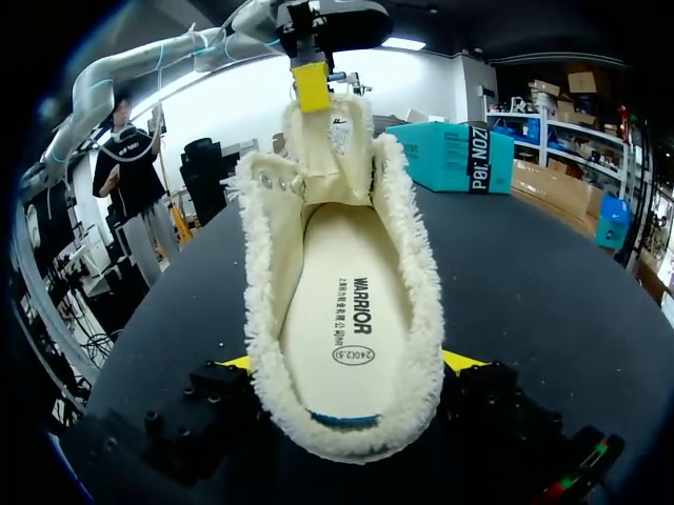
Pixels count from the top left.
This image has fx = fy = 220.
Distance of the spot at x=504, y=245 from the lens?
21.3 cm or so.

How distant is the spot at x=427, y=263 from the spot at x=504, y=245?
About 20.1 cm.

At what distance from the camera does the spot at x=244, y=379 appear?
Looks like 6.8 cm.

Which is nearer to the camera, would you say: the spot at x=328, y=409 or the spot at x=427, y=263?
The spot at x=328, y=409.

